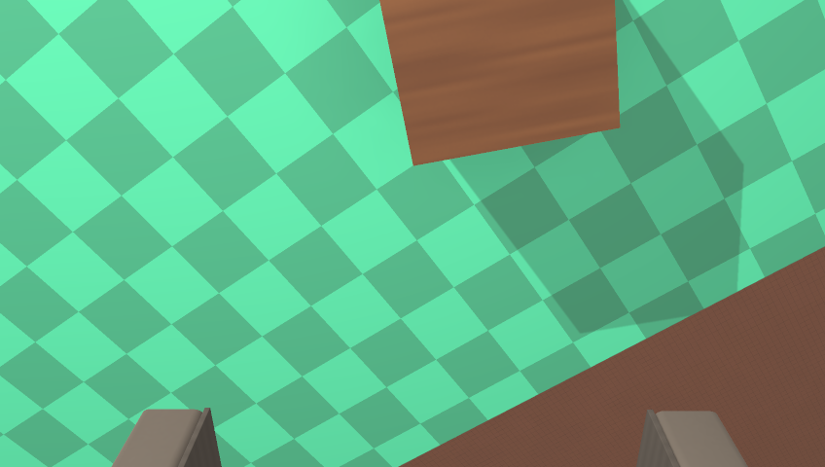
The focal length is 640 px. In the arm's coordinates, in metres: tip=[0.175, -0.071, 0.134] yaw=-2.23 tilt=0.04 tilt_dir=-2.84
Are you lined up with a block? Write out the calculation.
Block: at (501, 72)
Spot straight below the gripper: (412, 139)
Error right in the image ≈ 0.022 m
Error up in the image ≈ 0.036 m
Image right, in the arm's axes = (cos(yaw), sin(yaw)) = (cos(-2.23), sin(-2.23)) = (-0.612, -0.790)
Image up, in the arm's axes = (-sin(yaw), cos(yaw)) = (0.790, -0.612)
Move = error right · image right + error up · image up = 0.022 · (-0.612, -0.790) + 0.036 · (0.790, -0.612) = (0.015, -0.039) m
New position = tip + move = (0.175, -0.071) + (0.015, -0.039) = (0.190, -0.110) m
Length of the move = √(0.015² + (-0.039)²) = 0.042 m
Lined up (within 0.02 m)? 0.042 ≥ 0.02, so no
